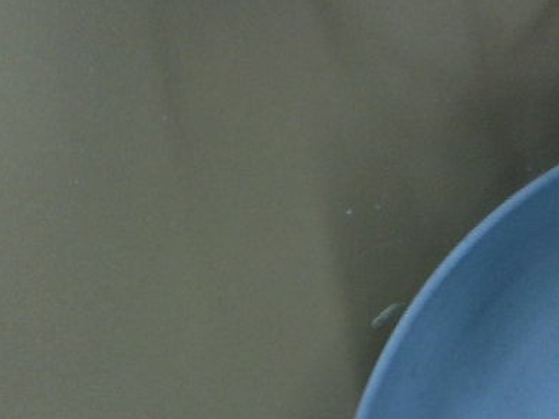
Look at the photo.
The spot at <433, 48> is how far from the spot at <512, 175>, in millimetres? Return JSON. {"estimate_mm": 42}
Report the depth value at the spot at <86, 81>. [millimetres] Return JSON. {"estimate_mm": 189}
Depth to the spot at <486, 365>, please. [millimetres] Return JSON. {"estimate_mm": 180}
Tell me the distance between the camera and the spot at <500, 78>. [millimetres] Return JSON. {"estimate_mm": 189}
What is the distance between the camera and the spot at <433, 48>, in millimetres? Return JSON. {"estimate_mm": 190}
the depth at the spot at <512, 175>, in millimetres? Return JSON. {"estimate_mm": 186}
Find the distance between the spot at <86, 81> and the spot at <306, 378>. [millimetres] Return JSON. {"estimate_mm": 103}
